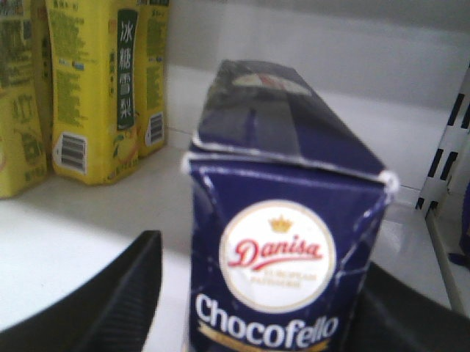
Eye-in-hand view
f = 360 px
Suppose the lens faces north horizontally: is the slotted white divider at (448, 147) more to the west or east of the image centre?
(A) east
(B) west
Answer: A
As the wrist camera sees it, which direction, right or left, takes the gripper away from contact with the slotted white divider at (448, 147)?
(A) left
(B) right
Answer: A
